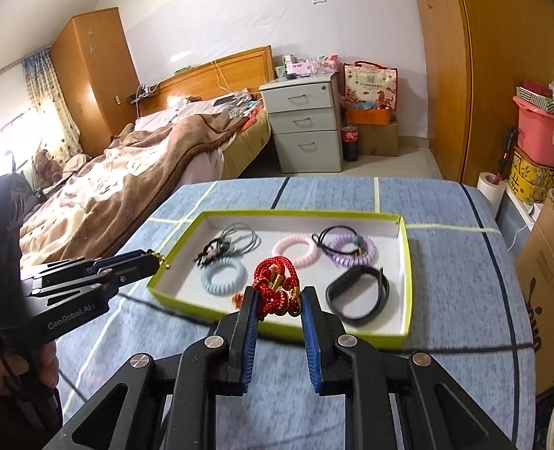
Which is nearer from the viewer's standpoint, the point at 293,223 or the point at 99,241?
the point at 293,223

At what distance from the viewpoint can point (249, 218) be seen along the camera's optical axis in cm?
33.5

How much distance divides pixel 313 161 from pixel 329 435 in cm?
141.9

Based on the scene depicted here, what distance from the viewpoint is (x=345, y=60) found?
4.396 feet

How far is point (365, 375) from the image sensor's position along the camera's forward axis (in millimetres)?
57

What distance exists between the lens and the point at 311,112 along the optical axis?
122.3 cm

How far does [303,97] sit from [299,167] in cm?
45.0

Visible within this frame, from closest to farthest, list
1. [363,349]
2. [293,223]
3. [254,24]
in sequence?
[363,349], [293,223], [254,24]

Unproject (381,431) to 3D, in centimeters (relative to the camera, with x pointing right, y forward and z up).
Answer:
(2.4, 3.7, -4.7)

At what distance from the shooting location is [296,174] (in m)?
1.50

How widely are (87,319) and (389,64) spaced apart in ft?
5.95

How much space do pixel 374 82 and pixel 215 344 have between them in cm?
160.7

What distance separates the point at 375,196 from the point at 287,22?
5.437 ft

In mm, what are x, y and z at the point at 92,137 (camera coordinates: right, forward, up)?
(-1856, 1836, 904)

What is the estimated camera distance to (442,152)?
1.09 meters

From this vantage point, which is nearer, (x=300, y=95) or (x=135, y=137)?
(x=300, y=95)

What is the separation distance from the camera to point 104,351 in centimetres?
22.0

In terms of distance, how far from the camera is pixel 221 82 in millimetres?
1609

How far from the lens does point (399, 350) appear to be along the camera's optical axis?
0.568 feet

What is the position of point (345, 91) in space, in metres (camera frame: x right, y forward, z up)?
(0.429, 1.348, 0.847)

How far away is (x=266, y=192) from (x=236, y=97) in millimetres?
1341

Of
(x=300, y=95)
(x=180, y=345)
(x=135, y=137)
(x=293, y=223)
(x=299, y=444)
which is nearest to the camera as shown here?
(x=299, y=444)

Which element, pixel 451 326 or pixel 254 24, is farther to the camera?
pixel 254 24
